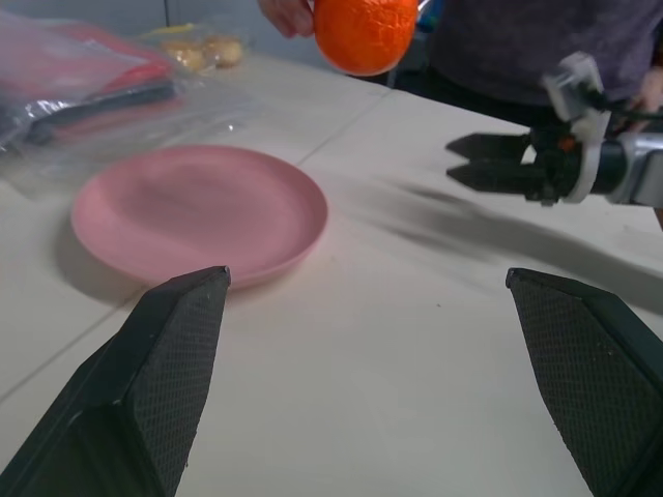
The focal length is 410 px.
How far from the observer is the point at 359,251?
1.157 feet

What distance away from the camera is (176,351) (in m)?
0.070

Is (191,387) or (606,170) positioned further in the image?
(606,170)

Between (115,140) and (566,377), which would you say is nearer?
(566,377)

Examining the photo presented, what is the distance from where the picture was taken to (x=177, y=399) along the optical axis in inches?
2.74

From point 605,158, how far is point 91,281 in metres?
0.392

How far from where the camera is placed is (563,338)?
0.079m

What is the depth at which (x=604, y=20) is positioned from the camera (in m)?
0.657

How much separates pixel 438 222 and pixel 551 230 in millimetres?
120

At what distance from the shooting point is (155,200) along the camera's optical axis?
0.349m

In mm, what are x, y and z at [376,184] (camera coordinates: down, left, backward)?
(-70, -48, -440)

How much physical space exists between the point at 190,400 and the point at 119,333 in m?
0.018

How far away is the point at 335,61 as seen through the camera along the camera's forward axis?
26.3 cm

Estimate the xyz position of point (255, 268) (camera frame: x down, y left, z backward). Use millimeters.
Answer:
(14, 57, -308)

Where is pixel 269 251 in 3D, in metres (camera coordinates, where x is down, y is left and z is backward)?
(0.001, 0.049, -0.327)

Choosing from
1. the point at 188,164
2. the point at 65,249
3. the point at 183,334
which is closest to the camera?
the point at 183,334

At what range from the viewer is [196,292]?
0.081 m

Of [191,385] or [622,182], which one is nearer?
[191,385]

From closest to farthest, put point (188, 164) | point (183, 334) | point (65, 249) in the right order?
1. point (183, 334)
2. point (65, 249)
3. point (188, 164)

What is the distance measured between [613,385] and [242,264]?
27.1 centimetres

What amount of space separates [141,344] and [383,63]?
24.2cm

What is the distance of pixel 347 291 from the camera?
0.314m

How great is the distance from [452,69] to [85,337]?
0.780 m
